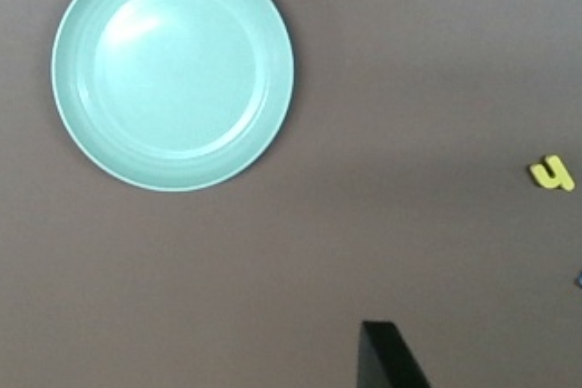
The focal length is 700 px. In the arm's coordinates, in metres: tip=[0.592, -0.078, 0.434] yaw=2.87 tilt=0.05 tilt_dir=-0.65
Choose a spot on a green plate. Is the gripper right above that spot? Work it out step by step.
Green plate: at (175, 67)
Spot straight below the gripper: (211, 129)
Gap right in the picture: about -0.030 m
Gap up in the picture: about 0.053 m
Picture right, in the arm's axes = (cos(yaw), sin(yaw)) = (cos(2.87), sin(2.87)) = (-0.963, 0.268)
Picture up, in the arm's axes = (-sin(yaw), cos(yaw)) = (-0.268, -0.963)
Move = gap right * picture right + gap up * picture up = -0.030 * (-0.963, 0.268) + 0.053 * (-0.268, -0.963) = (0.015, -0.059) m
New position = tip + move = (0.592, -0.078) + (0.015, -0.059) = (0.607, -0.137) m
Distance to move = sqrt(0.015^2 + (-0.059)^2) = 0.061 m
Lined up (within 0.02 m)? 0.061 >= 0.02, so no
